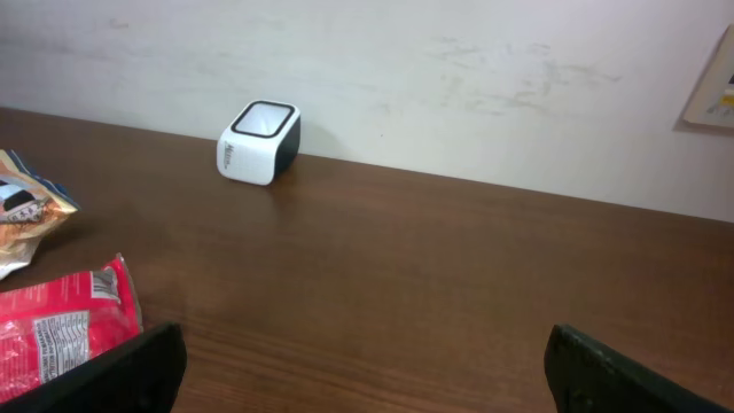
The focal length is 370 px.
> How far across, left or right, is the red pack from the jaws? Spell it out.
Left by one hundred ninety-eight millimetres
> How much more forward travel do the fingers need to be level with the red pack? Spell it out.
One hundred twenty-one millimetres
